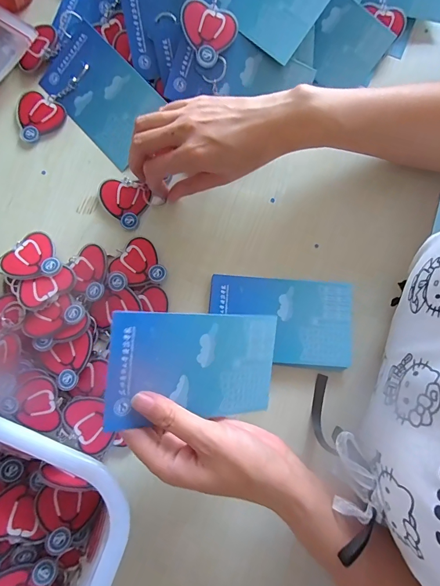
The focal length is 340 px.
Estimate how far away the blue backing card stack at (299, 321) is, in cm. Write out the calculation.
Edges: (208, 312), (351, 322)
Physical size ≈ 13.9 cm
Size in the image = √((351 − 208)² + (322 − 312)²) = 143 px
Depth = focal length × physical size / size in the image = 340 × 13.9 / 143 = 33.0 cm
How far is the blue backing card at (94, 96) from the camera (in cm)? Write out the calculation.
Edges: (41, 77), (127, 167)
Physical size ≈ 12.8 cm
Size in the image = √((127 − 41)² + (167 − 77)²) = 124 px
Depth = focal length × physical size / size in the image = 340 × 12.8 / 124 = 35.1 cm
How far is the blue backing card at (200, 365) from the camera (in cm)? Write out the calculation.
Edges: (106, 373), (271, 373)
Physical size ≈ 12.3 cm
Size in the image = 271 − 106 = 165 px
Depth = focal length × physical size / size in the image = 340 × 12.3 / 165 = 25.3 cm
